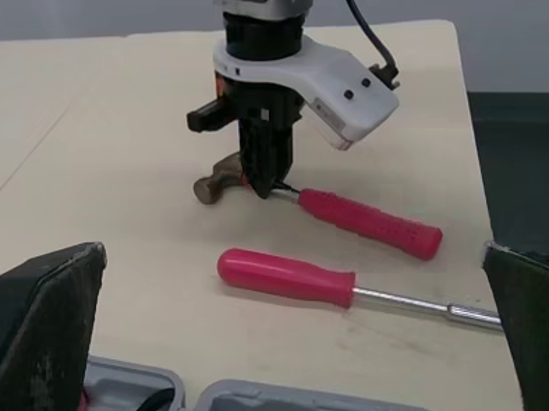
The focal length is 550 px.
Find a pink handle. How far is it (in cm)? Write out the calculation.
Pixel: (411, 237)
Edge pixels: (299, 200), (438, 246)
Size in pixels = √((438 - 299)² + (246 - 200)²) = 146 px
Real size ≈ 9.7 cm
Depth = focal length × real size / size in pixels = 550 × 9.7 / 146 = 36.5 cm
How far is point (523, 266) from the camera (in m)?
0.087
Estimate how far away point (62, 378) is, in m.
0.077
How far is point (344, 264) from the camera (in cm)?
35.0
